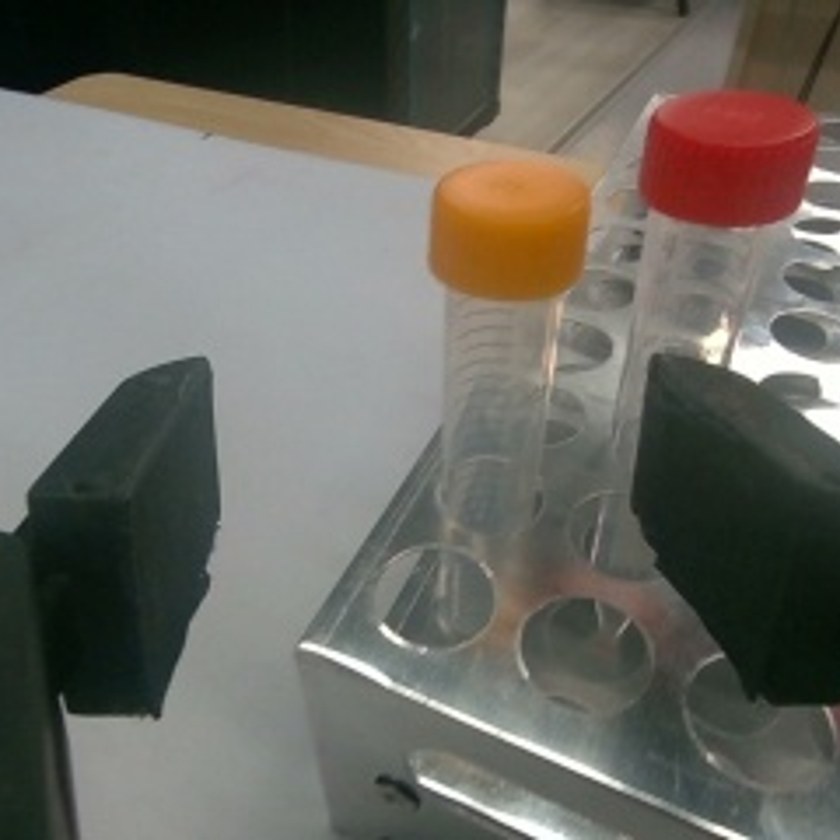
Tell me how far it is between the orange cap near (512,204) and the red cap near (733,138).
Just about 2.8cm.

How far from the camera would you say the red cap near (733,138) is?
I'd say 9.4cm.

how wide the orange cap near (512,204) is?
I'd estimate 2.0cm.

